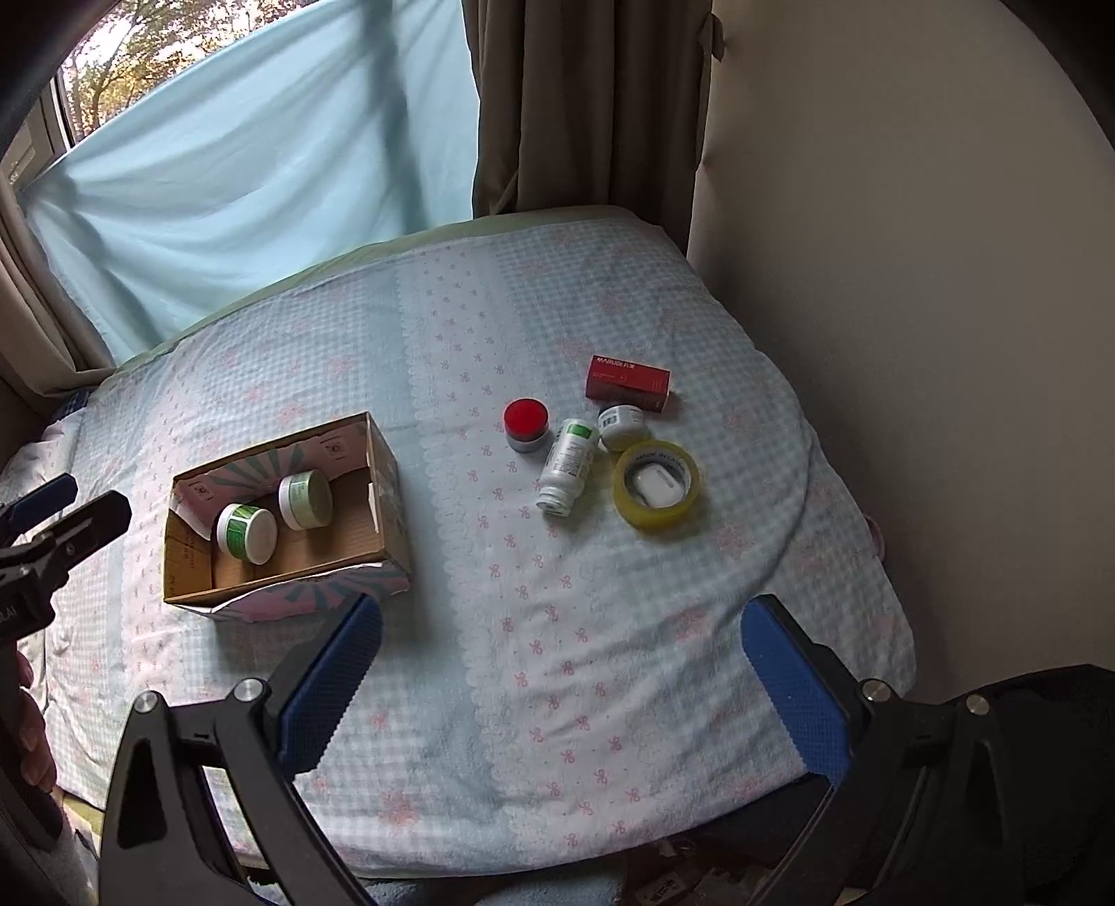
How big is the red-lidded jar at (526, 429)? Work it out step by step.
Actual size ~ 6.5 cm
Opposite edges: (525, 398), (527, 452)
Size in pixels = sqrt((527 - 525)**2 + (452 - 398)**2) = 54 px
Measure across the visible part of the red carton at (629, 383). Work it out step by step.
Actual size ~ 10.2 cm
Opposite edges: (587, 376), (668, 391)
Size in pixels = sqrt((668 - 587)**2 + (391 - 376)**2) = 82 px
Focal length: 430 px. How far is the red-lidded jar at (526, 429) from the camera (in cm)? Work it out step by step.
Depth = focal length * actual size / size in pixels = 430 * 6.5 / 54 = 51.8 cm
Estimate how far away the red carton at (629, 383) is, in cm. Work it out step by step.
Depth = focal length * actual size / size in pixels = 430 * 10.2 / 82 = 53.5 cm
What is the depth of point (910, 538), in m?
0.50
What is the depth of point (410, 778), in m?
0.33
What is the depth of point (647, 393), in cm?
51.5
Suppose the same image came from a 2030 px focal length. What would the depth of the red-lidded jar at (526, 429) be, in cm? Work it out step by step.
Depth = focal length * actual size / size in pixels = 2030 * 6.5 / 54 = 244.4 cm
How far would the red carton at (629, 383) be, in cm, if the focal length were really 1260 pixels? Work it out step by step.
Depth = focal length * actual size / size in pixels = 1260 * 10.2 / 82 = 156.7 cm
